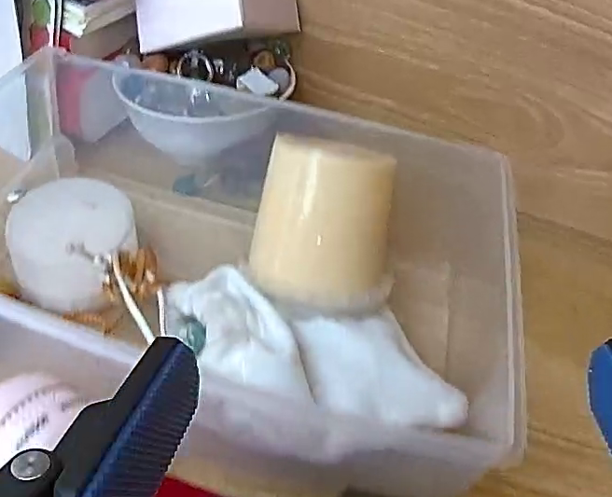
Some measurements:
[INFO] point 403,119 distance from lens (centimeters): 35.0
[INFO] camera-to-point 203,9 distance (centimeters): 28.3
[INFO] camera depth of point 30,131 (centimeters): 29.4
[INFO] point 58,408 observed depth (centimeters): 16.1
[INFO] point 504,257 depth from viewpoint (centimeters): 21.1
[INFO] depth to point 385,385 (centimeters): 20.0
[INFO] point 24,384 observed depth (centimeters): 16.6
